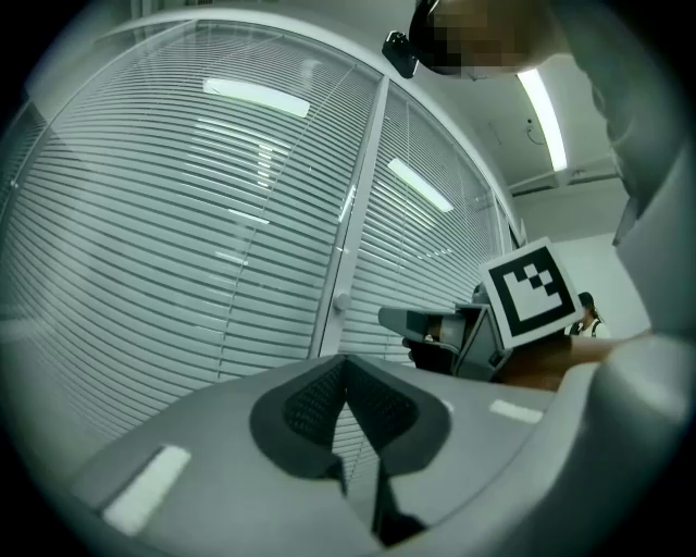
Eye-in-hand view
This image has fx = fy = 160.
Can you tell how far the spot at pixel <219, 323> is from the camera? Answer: around 8.7 in
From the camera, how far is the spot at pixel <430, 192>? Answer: around 20.1 in
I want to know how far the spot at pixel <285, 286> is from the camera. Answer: around 11.1 in
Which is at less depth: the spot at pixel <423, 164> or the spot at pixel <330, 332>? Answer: the spot at pixel <330, 332>
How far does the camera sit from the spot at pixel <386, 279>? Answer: around 15.0 in
